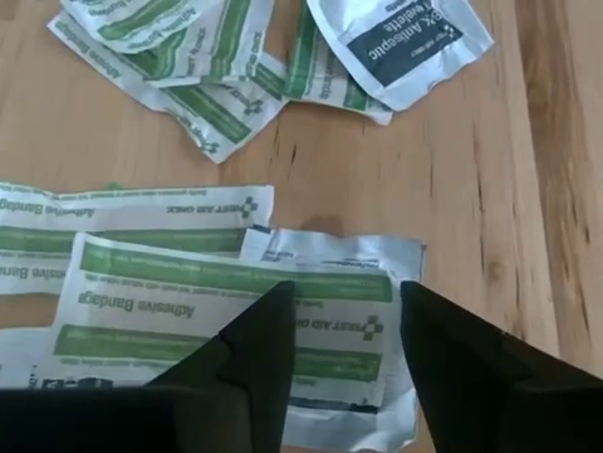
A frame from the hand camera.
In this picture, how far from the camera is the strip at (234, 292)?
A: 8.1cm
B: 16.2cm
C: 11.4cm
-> C
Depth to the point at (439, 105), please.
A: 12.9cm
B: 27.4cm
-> A
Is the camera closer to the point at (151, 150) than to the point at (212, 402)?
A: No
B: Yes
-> A
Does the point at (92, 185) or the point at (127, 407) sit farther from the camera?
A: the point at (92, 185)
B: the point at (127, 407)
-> A
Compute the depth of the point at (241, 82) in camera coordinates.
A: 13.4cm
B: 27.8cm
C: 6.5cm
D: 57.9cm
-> A
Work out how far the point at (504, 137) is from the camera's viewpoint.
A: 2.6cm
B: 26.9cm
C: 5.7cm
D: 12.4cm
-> D
